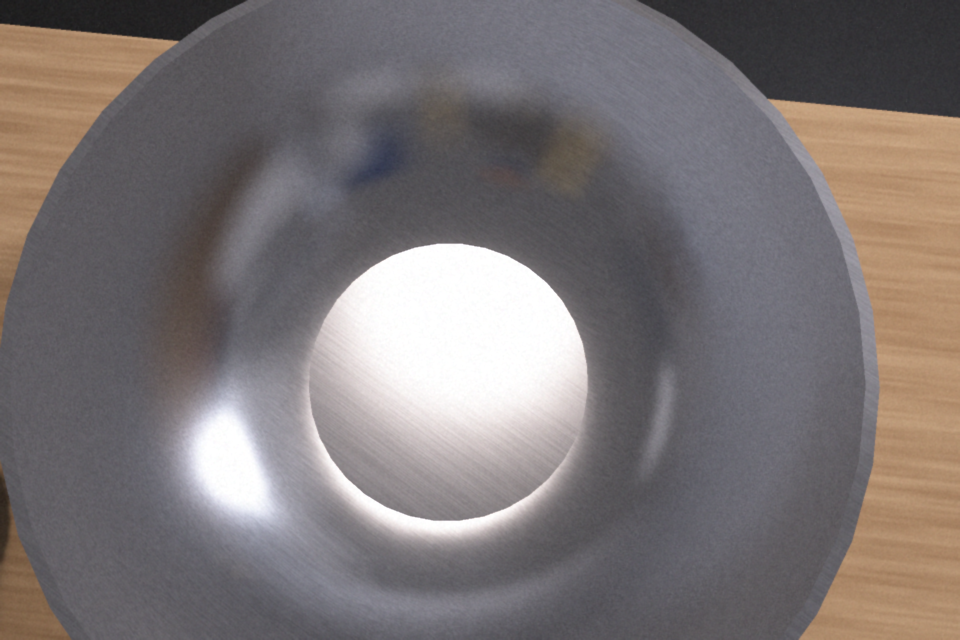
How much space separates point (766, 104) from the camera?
0.185 metres

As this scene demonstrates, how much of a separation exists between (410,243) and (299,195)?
3.4 centimetres

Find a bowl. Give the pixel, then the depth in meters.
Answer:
[438, 338], 0.231 meters

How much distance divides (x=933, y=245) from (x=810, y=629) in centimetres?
11.8

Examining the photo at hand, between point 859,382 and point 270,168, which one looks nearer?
point 859,382

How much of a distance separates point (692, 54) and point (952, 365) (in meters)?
0.123

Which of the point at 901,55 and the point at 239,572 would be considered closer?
the point at 239,572

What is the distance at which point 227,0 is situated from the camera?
3.990 feet

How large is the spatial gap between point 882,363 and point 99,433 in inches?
8.34

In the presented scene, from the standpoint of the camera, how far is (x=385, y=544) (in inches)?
8.60

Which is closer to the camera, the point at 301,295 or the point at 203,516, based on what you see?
the point at 203,516

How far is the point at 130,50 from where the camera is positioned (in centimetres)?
25.4

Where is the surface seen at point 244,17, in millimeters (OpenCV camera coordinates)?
(-56, -72, 191)

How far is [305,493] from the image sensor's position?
22.1 centimetres

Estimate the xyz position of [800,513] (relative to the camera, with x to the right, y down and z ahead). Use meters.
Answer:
(0.071, 0.043, 0.179)

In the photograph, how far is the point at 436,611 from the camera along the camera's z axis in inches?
8.17

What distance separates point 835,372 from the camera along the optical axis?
181 mm

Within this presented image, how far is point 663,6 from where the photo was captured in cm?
121.2
